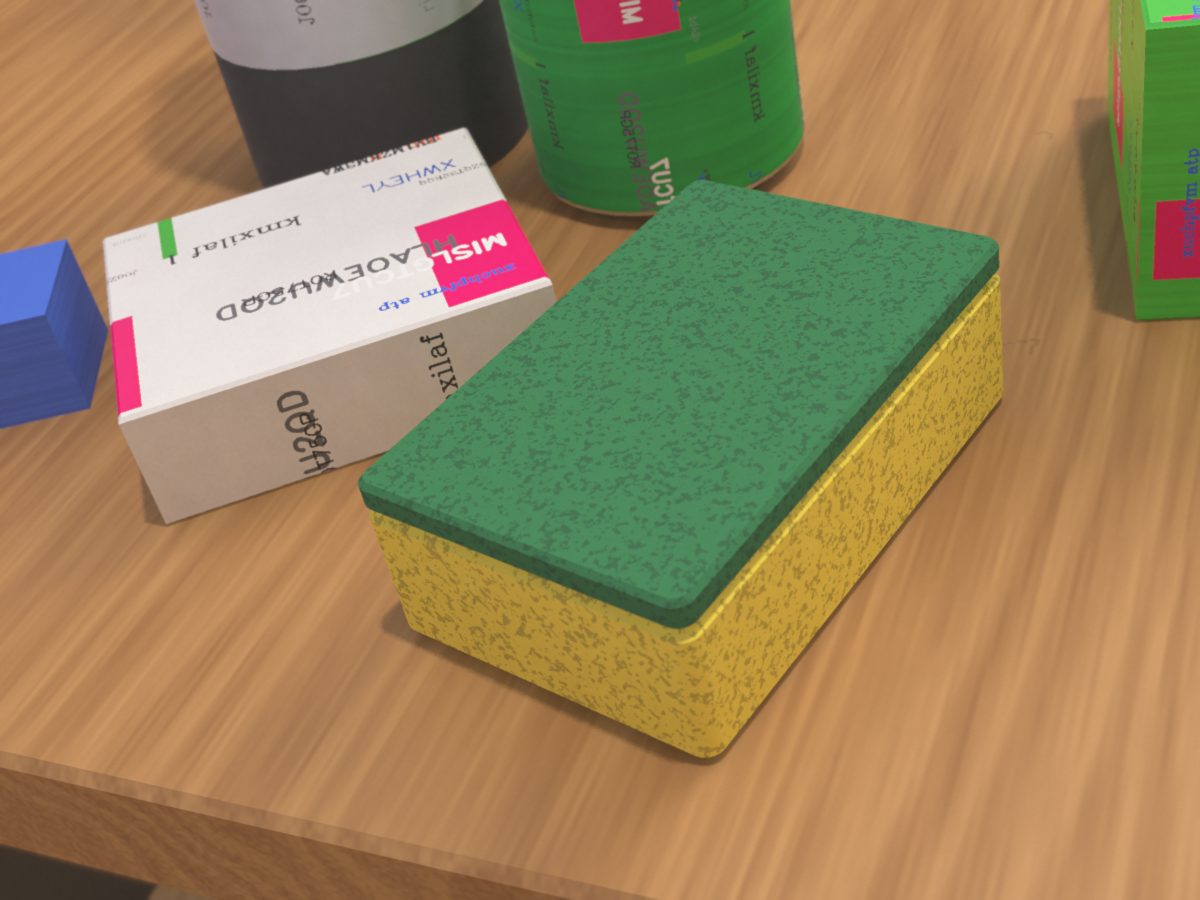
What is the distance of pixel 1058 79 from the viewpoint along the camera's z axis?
38.7cm

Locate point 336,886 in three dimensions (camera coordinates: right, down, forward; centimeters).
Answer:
(-4.2, 7.0, 25.4)

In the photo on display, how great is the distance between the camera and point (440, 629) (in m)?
0.267

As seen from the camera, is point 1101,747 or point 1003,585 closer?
point 1101,747

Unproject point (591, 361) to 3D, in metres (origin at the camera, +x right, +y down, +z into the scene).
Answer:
(-0.001, -0.015, 0.268)

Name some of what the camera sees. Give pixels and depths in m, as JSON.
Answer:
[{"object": "box", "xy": [312, 319], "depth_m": 0.311}]

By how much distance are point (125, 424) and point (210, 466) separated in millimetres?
19

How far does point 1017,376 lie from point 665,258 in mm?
72

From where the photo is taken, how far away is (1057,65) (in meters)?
0.392

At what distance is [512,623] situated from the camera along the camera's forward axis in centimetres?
25.0

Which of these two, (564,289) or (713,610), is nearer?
(713,610)

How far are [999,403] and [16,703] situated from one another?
0.614 ft

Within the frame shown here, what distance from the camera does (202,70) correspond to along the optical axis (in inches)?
19.32

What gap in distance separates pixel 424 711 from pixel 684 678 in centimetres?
5.3

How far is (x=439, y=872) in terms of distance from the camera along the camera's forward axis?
0.238 m

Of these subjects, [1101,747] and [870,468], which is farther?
[870,468]

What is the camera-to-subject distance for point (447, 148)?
358 millimetres

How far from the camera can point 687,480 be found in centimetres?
23.9
